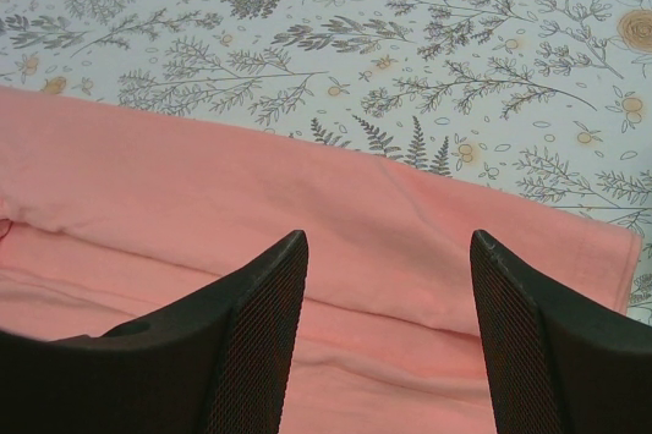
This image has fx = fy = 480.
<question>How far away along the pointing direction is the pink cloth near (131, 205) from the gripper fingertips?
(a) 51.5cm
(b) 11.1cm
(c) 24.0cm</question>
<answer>b</answer>
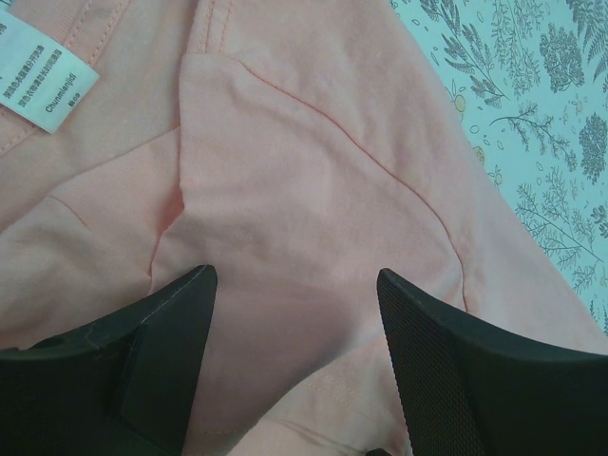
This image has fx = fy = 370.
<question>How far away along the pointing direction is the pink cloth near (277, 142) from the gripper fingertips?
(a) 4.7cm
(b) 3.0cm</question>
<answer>a</answer>
